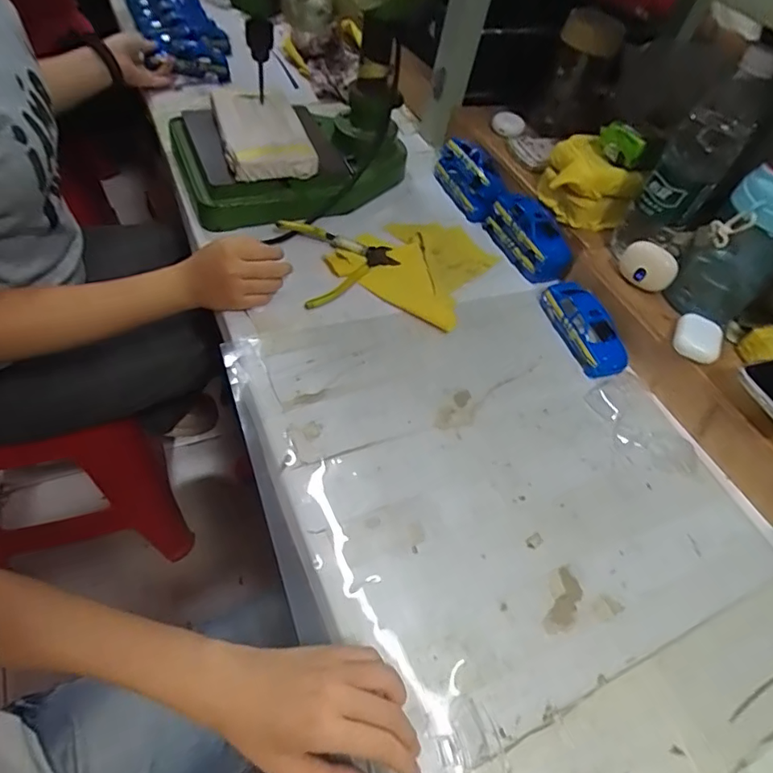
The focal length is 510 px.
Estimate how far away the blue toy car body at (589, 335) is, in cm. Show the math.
Edge pixels: (556, 283), (617, 374)
Real size parallel to the image plane ≈ 12.8 cm
Size in the image = √((617 − 556)² + (374 − 283)²) = 110 px
Depth = focal length × real size / size in the image = 510 × 12.8 / 110 = 59.3 cm
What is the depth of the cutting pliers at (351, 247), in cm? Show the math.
Edge pixels: (276, 224), (400, 264)
Real size parallel to the image plane ≈ 15.4 cm
Size in the image = √((400 − 276)² + (264 − 224)²) = 130 px
Depth = focal length × real size / size in the image = 510 × 15.4 / 130 = 60.4 cm
